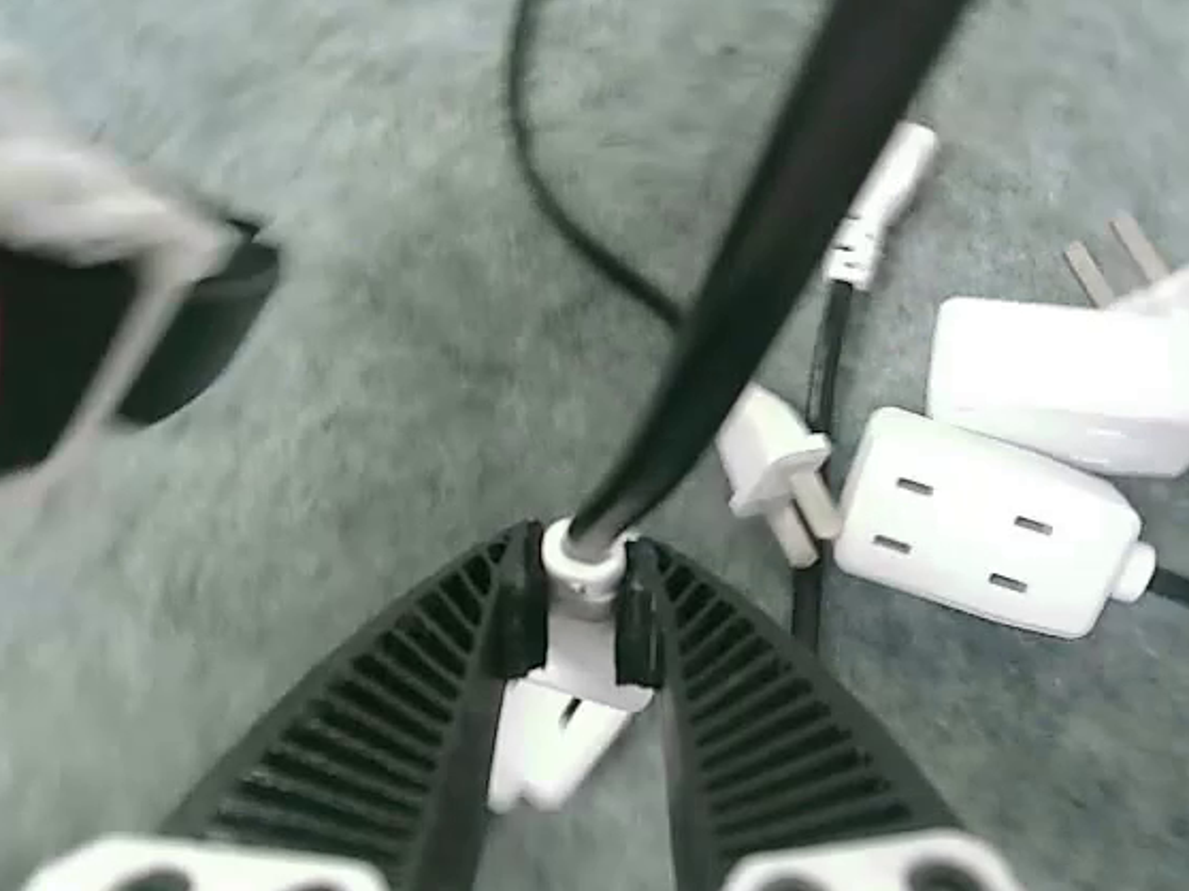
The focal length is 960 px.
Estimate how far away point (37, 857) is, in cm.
20.1
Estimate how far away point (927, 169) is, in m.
0.220
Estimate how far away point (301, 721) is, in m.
0.091
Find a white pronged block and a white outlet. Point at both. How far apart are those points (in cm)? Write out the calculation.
White pronged block: pixel (1085, 384), depth: about 18.1 cm
White outlet: pixel (989, 521), depth: about 18.0 cm
Offset in the image plane: about 3.1 cm
Depth offset = 18.1 - 18.0 = 0.1 cm
Straight-line distance = sqrt(offset in the image plane^2 + depth offset^2) = sqrt(3.1^2 + 0.1^2) = 3.1 cm
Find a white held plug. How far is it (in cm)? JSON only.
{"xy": [559, 713], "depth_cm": 19.0}
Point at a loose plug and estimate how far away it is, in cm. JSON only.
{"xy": [766, 452], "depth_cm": 19.3}
